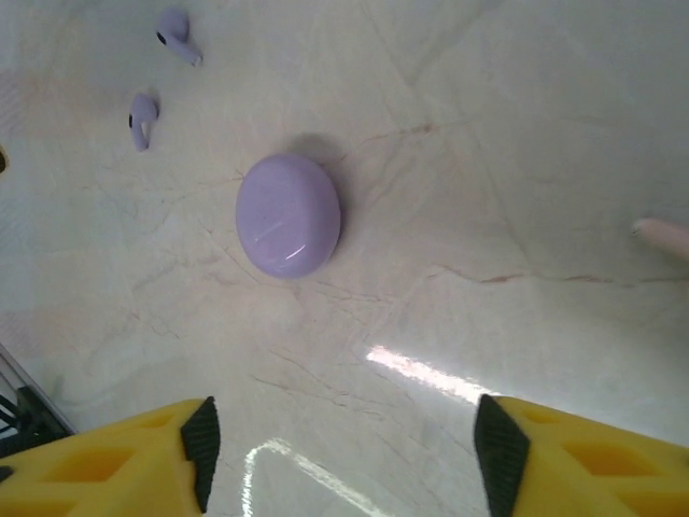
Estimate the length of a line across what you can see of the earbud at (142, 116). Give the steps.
True size ≈ 2.8 cm
Endpoints: (134, 142), (149, 96)
Size in the image = √((149 - 134)² + (142 - 96)²) = 48 px
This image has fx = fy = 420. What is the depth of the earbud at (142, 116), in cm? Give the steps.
Distance = focal length × true size / size in the image = 420 × 2.8 / 48 = 24.5 cm
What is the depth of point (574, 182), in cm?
11.4
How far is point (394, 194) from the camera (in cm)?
15.0
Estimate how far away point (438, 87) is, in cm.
13.5
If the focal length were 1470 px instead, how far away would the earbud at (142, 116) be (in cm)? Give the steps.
Distance = focal length × true size / size in the image = 1470 × 2.8 / 48 = 85.8 cm
